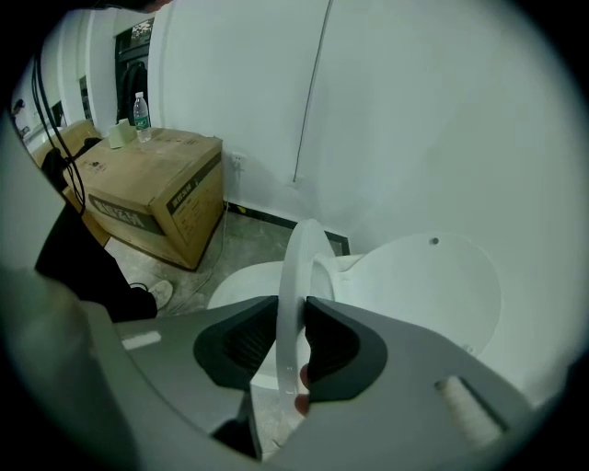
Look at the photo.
Question: Does the lid seen at (415, 285) lie farther from the camera than pixel (260, 141)?
Answer: No

Question: Tell me how far into the scene pixel (389, 141) sits, measured from the camera. I need it in inches. Write numbers in words.
Answer: Twenty-one inches

Question: Depth of pixel (279, 315) from the viewer? I need it in inches. Write numbers in words.
Answer: Four inches

Question: How far off is pixel (179, 144) from whoever took this picture? I need it in inches. Write numbers in words.
Answer: Sixteen inches

Question: How far away does pixel (341, 136) sit from the point where this was shot? I need it in inches. Write numbers in words.
Answer: Twenty-two inches

